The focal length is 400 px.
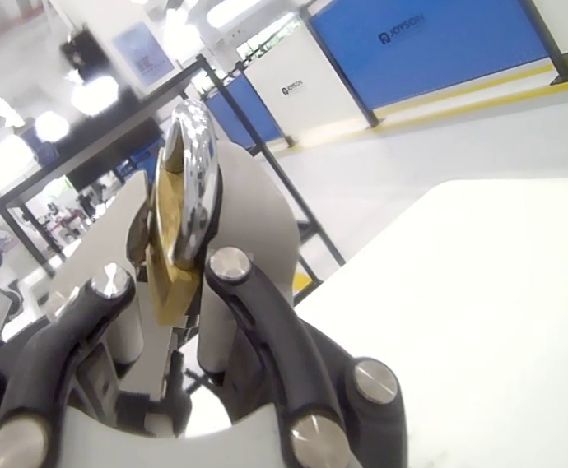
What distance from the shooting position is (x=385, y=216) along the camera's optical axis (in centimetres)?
216.0

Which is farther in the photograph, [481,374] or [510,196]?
[510,196]

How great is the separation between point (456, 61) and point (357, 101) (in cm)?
86.9

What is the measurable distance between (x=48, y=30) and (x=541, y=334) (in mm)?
6120

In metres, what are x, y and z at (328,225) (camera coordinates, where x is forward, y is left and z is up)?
(2.491, -0.254, 0.058)

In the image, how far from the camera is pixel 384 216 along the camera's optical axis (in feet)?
7.115

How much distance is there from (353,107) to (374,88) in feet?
1.088

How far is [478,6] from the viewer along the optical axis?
2195mm

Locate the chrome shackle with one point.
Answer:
(196, 159)

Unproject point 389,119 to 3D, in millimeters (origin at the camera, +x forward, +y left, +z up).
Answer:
(3300, -830, 911)

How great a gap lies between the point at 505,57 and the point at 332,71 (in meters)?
1.263

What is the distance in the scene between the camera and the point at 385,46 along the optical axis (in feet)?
9.056

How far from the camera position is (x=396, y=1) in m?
2.447

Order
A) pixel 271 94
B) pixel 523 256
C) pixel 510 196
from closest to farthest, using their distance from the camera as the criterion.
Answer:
pixel 523 256 → pixel 510 196 → pixel 271 94

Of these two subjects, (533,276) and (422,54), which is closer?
(533,276)

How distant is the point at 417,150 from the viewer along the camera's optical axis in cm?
253.9

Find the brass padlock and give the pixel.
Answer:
(165, 255)

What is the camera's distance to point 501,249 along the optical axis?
525mm

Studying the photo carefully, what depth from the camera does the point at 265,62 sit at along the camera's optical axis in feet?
12.262
